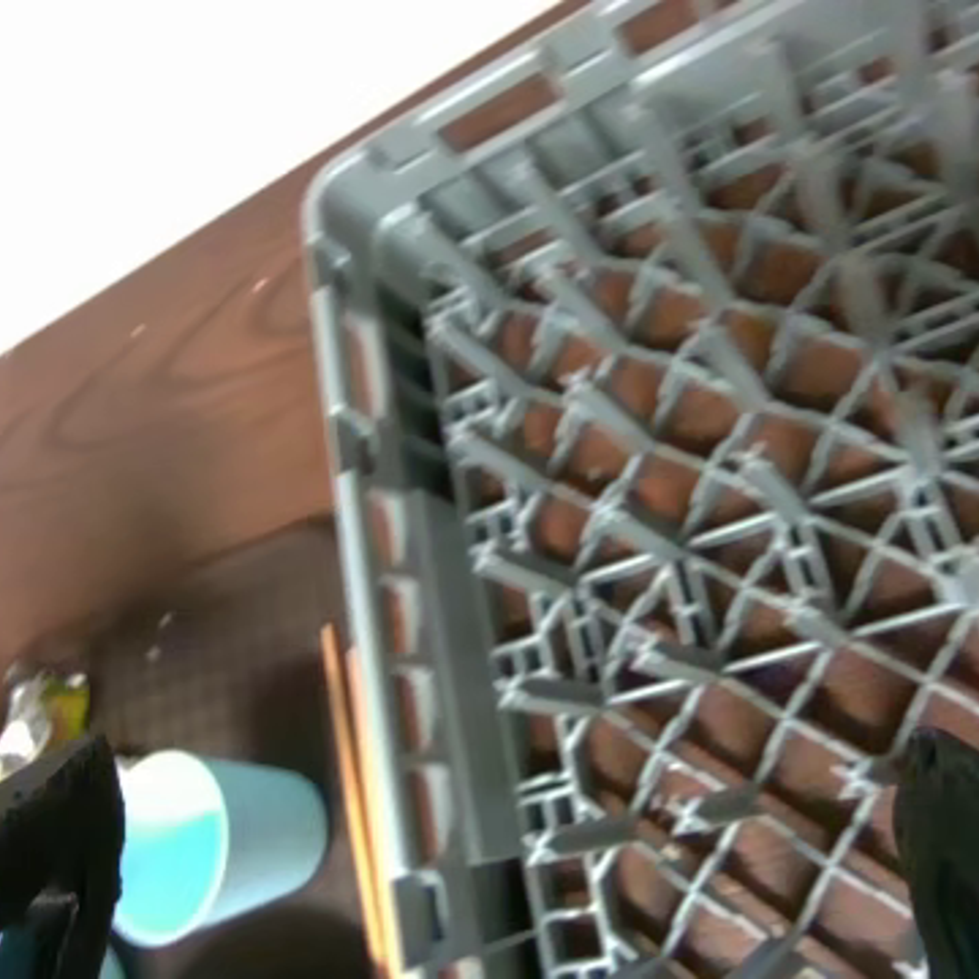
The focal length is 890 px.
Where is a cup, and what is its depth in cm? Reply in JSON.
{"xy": [227, 817], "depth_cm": 37.2}
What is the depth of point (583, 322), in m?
0.393
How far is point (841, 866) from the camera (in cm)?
32.2
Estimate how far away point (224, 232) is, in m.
0.613
